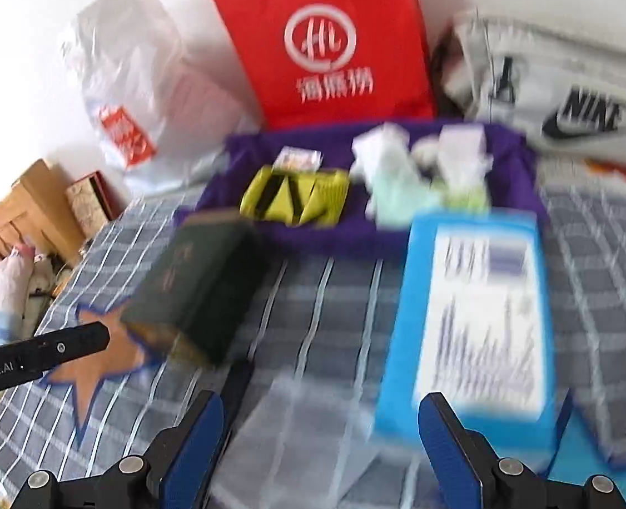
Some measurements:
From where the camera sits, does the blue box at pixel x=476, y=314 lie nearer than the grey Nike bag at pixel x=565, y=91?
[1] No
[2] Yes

[2] Yes

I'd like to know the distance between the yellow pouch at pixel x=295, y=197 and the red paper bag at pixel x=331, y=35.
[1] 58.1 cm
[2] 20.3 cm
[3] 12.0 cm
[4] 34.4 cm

[2] 20.3 cm

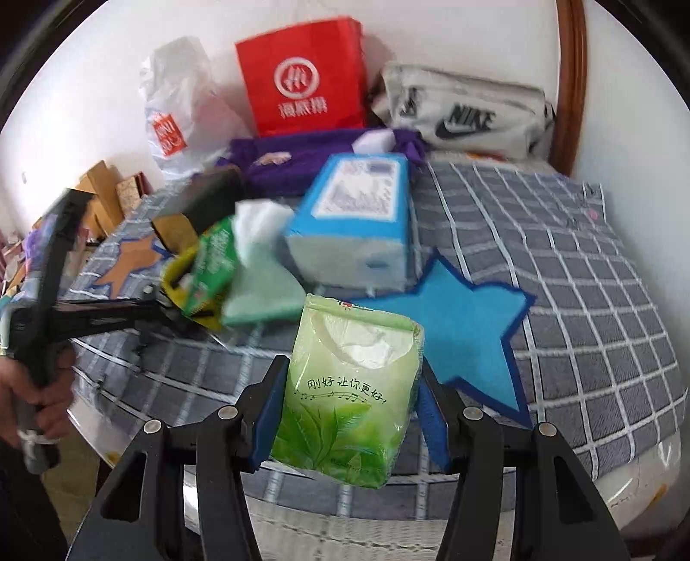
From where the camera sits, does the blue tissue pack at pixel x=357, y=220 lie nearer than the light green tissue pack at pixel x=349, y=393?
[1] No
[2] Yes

[1] No

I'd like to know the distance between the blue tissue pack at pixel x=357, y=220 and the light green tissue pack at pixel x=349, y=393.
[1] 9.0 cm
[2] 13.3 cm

[2] 13.3 cm

